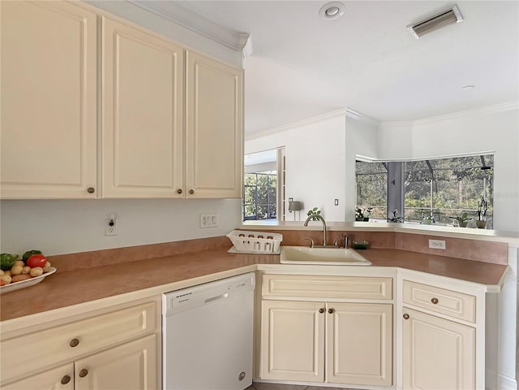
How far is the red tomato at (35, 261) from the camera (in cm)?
133.1
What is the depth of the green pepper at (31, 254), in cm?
137.0
